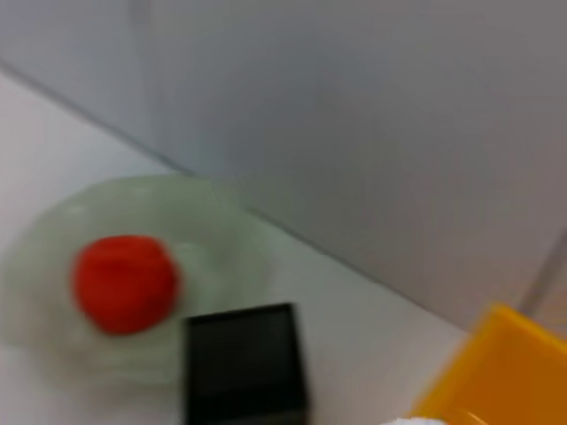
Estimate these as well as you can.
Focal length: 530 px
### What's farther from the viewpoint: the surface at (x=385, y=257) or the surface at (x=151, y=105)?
the surface at (x=151, y=105)

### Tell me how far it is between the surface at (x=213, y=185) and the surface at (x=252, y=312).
195 mm

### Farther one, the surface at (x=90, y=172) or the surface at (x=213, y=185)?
the surface at (x=90, y=172)

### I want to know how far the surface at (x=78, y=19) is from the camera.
555 mm

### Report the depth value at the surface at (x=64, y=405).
415 mm

